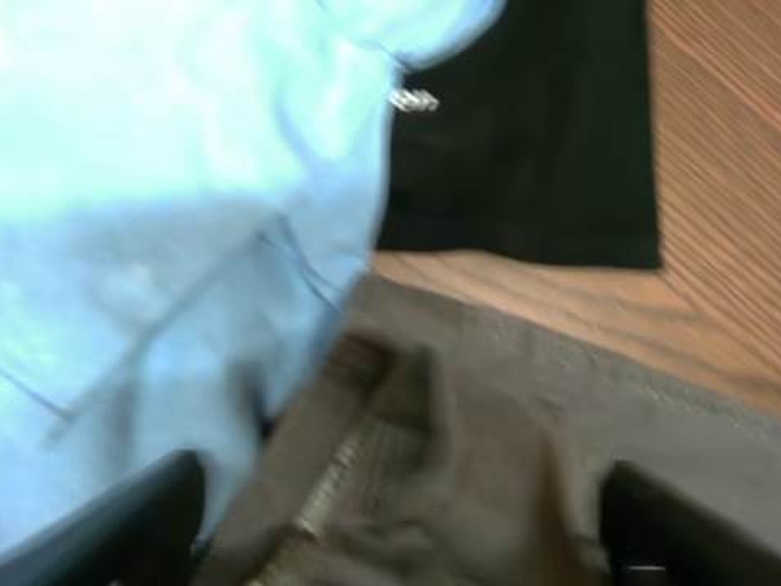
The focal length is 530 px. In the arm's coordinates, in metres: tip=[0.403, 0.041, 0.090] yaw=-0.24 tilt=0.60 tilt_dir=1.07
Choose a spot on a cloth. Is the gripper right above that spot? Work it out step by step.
Cloth: at (135, 144)
Where the gripper would land: (357, 419)
Error right in the picture ≈ -0.070 m
Error up in the picture ≈ 0.084 m
Picture right, in the arm's axes = (cos(yaw), sin(yaw)) = (cos(-0.24), sin(-0.24)) = (0.971, -0.238)
Picture up, in the arm's axes = (-sin(yaw), cos(yaw)) = (0.238, 0.971)
Move = error right · picture right + error up · picture up = -0.070 · (0.971, -0.238) + 0.084 · (0.238, 0.971) = (-0.048, 0.098) m
Goal = tip + move = (0.403, 0.041) + (-0.048, 0.098) = (0.355, 0.139) m
Length of the move = √((-0.048)² + 0.098²) = 0.109 m
Lined up (within 0.02 m)? 0.109 ≥ 0.02, so no
